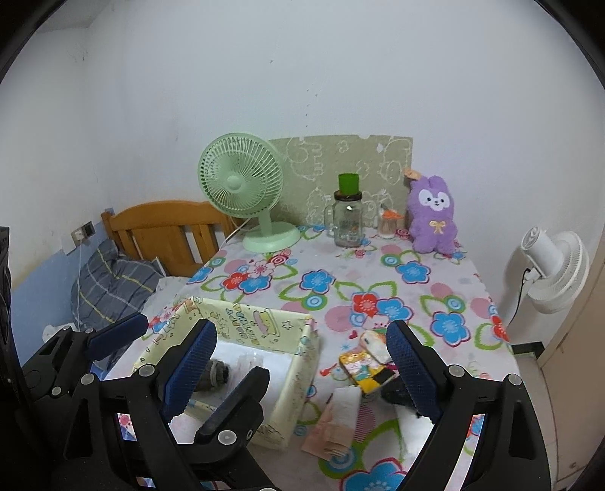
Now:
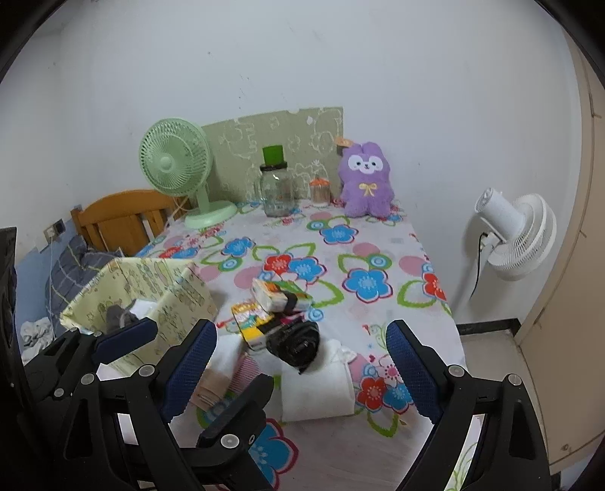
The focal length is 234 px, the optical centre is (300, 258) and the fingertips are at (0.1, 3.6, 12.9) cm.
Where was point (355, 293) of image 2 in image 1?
[442, 337]
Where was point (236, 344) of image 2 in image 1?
[357, 397]
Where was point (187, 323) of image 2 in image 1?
[306, 380]
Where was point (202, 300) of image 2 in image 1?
[315, 353]
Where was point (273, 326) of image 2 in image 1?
[387, 377]
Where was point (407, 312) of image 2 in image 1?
[482, 354]
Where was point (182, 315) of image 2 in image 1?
[305, 375]
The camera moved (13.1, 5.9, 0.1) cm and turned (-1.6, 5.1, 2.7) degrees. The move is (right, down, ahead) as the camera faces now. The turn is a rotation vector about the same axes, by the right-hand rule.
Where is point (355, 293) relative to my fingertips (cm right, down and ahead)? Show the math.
In image 1: (442, 337)
Lens distortion: too large to triangulate
Estimated depth ≈ 34.5 cm
Right of the camera ≈ 8.3 cm
Down from the camera ≈ 5.3 cm
Offset = (right, down, depth) - fingertips = (8.3, 5.3, 34.5) - (0.1, 3.6, 12.9) = (8.2, 1.7, 21.6) cm
Between the fingers? no
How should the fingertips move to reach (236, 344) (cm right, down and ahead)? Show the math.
In image 1: (357, 397)
Lens distortion: too large to triangulate
Estimated depth ≈ 25.2 cm
Right of the camera ≈ -7.5 cm
Down from the camera ≈ 10.0 cm
Offset = (right, down, depth) - fingertips = (-7.5, 10.0, 25.2) - (0.1, 3.6, 12.9) = (-7.6, 6.4, 12.3) cm
Between the fingers? no
